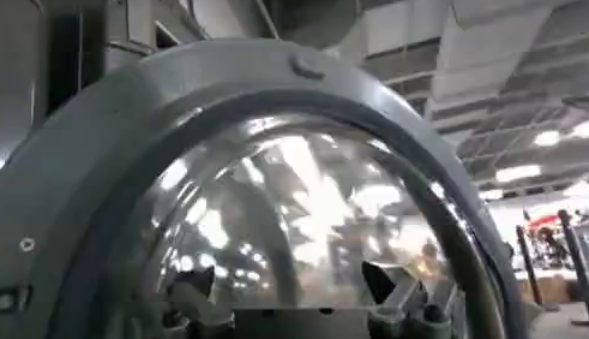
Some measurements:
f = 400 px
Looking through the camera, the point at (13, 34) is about 327 millimeters away.
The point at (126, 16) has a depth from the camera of 495 millimeters.
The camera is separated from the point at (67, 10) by 454 millimeters.
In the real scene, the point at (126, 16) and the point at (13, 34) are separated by 188 millimeters, point to point.
